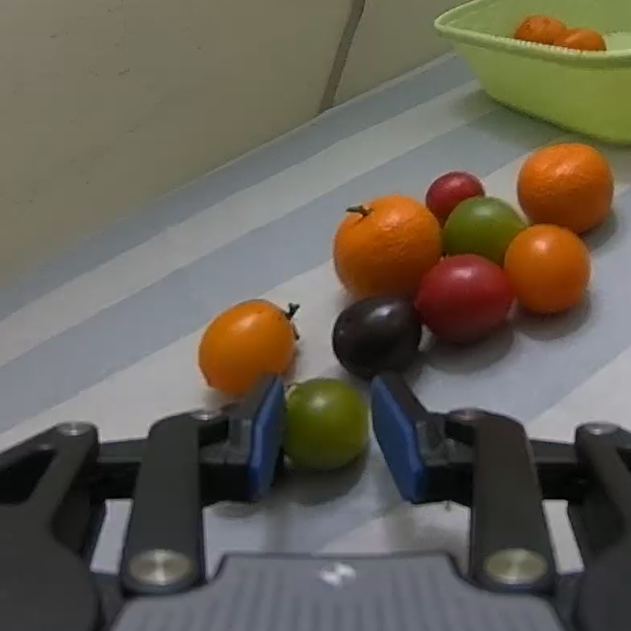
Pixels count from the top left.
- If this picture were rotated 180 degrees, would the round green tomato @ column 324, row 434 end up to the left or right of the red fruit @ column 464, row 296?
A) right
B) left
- A) right
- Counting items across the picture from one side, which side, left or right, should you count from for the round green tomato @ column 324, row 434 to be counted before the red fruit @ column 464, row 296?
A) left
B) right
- A) left
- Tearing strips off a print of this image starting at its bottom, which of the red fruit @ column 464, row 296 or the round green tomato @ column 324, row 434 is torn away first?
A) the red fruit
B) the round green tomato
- B) the round green tomato
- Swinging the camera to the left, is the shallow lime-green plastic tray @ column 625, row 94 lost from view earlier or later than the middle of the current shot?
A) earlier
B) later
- A) earlier
